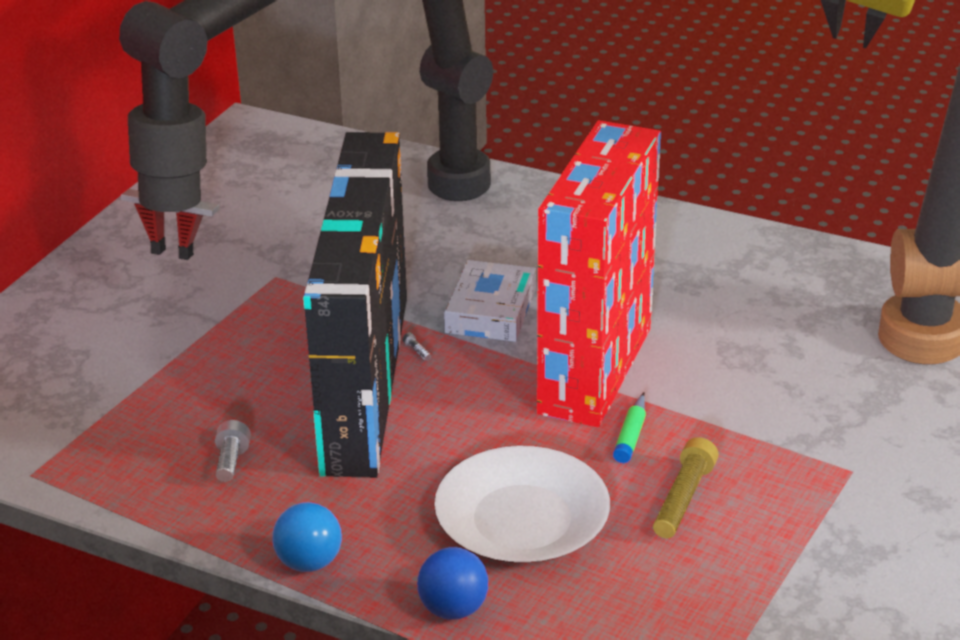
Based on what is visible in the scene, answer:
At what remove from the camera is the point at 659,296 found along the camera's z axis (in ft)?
5.729

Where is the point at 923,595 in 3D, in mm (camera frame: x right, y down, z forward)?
(359, 223, 1390)

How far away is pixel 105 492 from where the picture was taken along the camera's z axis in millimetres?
1508

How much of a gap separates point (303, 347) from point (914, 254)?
0.589 metres

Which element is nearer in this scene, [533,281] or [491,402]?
[491,402]

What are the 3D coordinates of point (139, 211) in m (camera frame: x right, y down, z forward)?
(-0.322, -0.103, 1.625)

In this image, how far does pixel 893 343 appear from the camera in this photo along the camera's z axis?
164.7cm

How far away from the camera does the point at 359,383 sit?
1.459 meters

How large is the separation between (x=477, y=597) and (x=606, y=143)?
0.443 metres

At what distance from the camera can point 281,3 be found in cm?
269.0

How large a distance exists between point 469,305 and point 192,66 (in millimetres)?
358

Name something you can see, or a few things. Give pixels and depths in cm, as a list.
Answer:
- box (596, 271): 147.6 cm
- ball (452, 583): 134.0 cm

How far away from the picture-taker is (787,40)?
369.8 centimetres

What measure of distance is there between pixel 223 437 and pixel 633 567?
38.7 cm

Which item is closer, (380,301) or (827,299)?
(380,301)

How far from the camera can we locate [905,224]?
308.2 cm

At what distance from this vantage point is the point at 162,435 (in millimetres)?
1573
